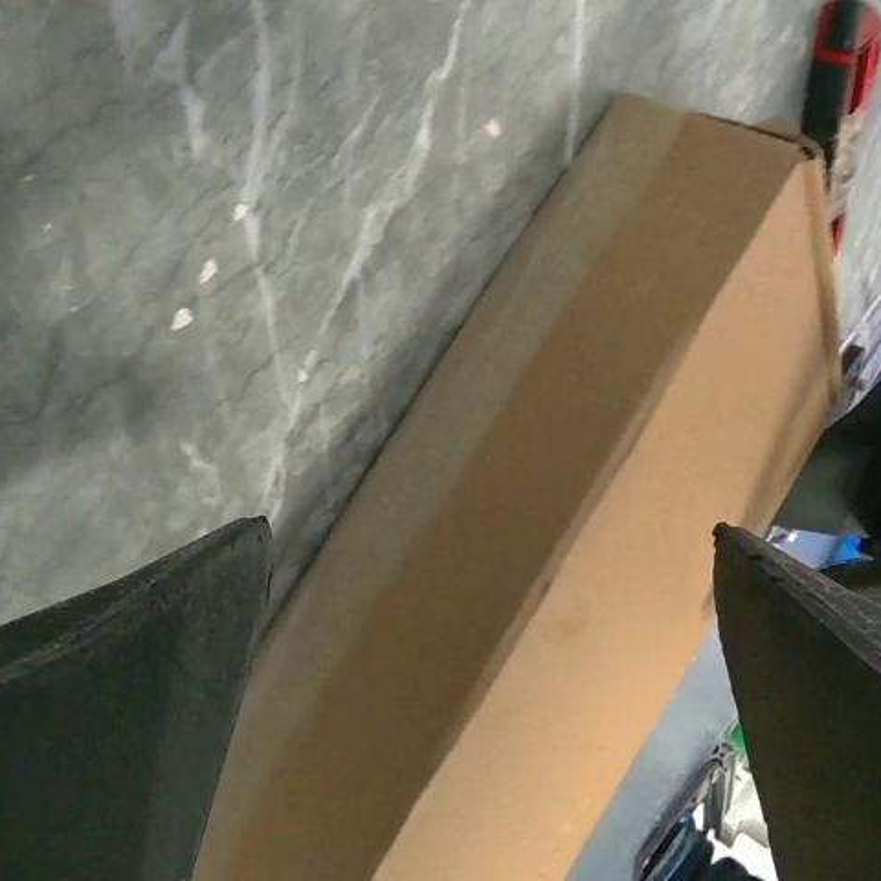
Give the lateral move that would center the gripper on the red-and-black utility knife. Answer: Right 13.7cm.
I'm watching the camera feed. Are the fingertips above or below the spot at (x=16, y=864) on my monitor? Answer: Above.
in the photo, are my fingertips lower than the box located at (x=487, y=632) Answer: No.
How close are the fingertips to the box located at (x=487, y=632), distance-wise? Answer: 5.1cm.
